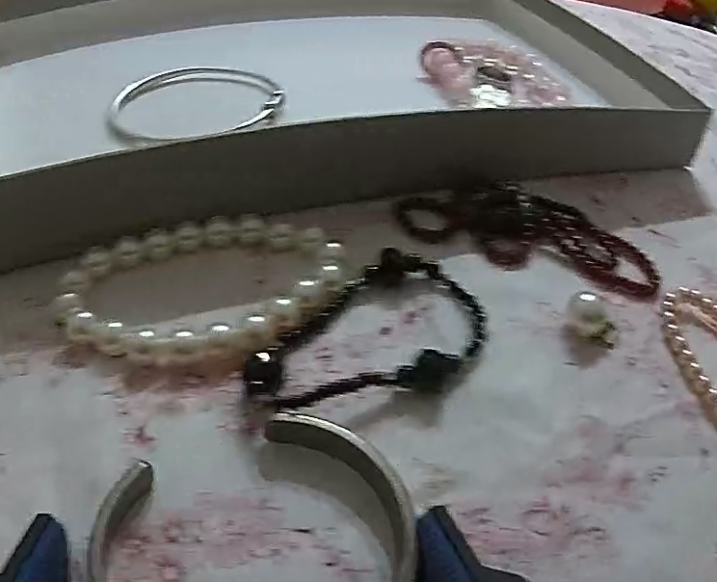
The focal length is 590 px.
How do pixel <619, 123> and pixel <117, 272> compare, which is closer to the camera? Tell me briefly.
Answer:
Pixel <117, 272>, it seems.
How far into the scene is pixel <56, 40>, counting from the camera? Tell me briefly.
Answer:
11.1 inches or so.
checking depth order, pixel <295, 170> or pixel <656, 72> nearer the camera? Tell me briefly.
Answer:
Going with pixel <295, 170>.
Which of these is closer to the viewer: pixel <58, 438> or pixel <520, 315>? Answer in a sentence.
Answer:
Pixel <58, 438> is closer to the camera.
